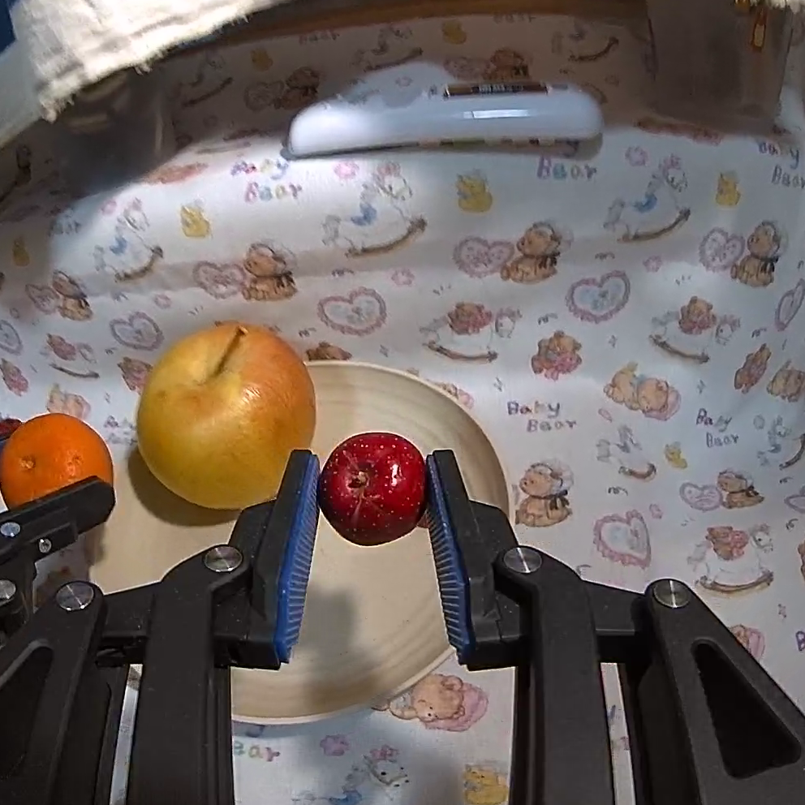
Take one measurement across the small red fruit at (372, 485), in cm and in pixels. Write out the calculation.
Real size ≈ 2.7 cm
Endpoints: (372, 432), (372, 544)
Apparent size = 544 − 432 = 112 px
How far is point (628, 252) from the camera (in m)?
0.222
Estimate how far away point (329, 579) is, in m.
0.196
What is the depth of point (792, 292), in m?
0.212
